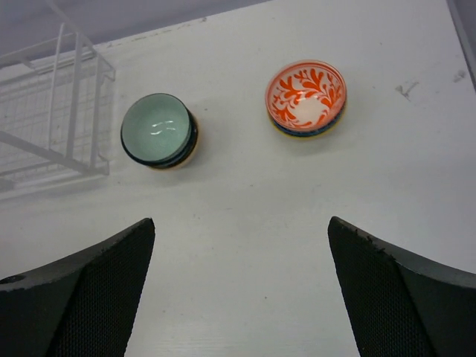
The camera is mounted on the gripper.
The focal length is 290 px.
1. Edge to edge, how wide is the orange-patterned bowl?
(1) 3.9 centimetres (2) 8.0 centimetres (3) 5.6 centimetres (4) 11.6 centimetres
4
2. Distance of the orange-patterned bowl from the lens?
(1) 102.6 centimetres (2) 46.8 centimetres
2
